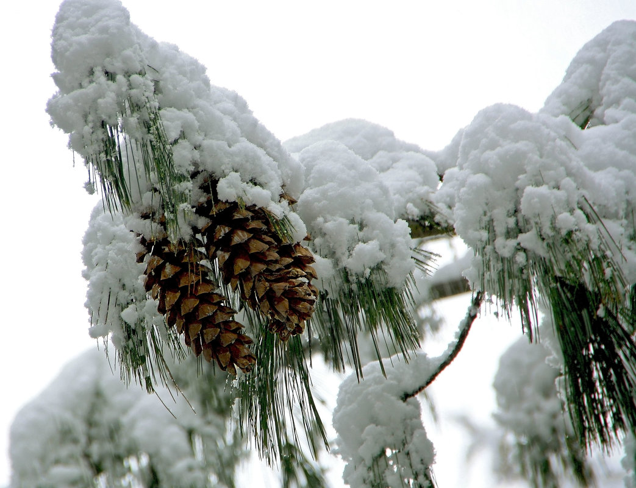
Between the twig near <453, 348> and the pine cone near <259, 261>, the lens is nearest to the pine cone.
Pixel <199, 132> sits 59.8 centimetres from the camera.
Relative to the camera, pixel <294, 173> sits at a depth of 66.5 centimetres.
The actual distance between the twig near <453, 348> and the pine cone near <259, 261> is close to 33.8 centimetres.
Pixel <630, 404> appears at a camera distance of 65.0 centimetres.
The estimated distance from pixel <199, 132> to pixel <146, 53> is 8.8 centimetres.
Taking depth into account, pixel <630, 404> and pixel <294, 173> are 41.2 centimetres apart.
